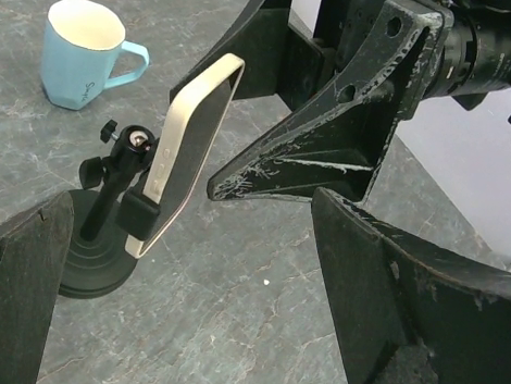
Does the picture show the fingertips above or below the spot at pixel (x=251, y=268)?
above
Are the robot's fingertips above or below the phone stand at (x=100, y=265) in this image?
above
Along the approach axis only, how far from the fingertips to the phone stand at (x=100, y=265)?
90 millimetres
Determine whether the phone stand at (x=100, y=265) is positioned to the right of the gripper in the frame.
no
